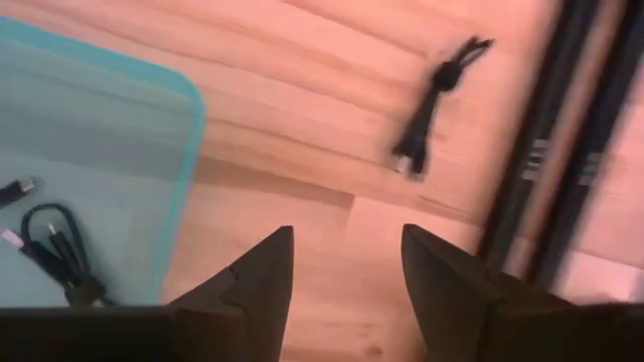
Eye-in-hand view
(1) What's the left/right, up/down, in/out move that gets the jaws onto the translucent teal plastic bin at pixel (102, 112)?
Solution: left: 0.153 meters, up: 0.025 meters, forward: 0.119 meters
